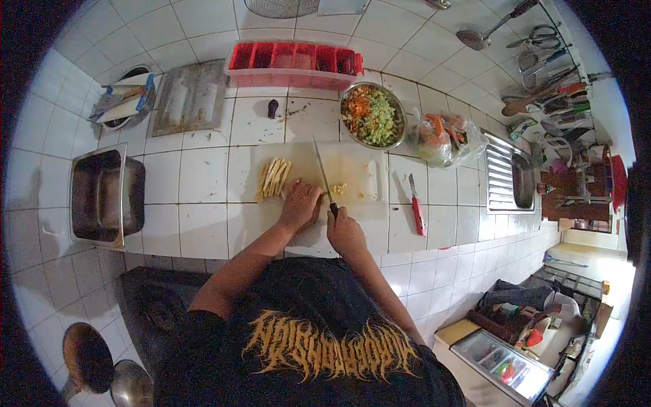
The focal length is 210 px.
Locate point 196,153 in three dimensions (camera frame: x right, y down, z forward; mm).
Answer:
(-359, -171, 490)

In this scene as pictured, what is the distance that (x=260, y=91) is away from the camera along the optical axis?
515 millimetres

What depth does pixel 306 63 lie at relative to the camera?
18.36 inches

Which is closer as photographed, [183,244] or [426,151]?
[183,244]

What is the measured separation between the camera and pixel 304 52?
1.482 ft

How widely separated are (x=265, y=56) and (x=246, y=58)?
5.3 centimetres

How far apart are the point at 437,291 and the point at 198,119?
2226mm

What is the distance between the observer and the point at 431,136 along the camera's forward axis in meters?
0.523

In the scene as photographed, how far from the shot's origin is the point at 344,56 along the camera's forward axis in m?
0.472

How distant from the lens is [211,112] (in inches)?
18.77

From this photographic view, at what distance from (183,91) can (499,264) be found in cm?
342.1

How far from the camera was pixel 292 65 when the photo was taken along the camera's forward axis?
0.462m

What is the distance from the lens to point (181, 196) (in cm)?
48.9

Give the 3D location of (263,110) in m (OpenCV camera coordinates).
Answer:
(-0.171, -0.291, 0.519)

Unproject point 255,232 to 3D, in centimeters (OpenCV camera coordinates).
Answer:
(-17.7, 4.9, 52.2)

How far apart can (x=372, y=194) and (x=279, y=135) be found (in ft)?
1.028

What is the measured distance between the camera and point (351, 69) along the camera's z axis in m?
0.488

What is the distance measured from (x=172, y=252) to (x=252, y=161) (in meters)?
0.356

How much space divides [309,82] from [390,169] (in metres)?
0.367
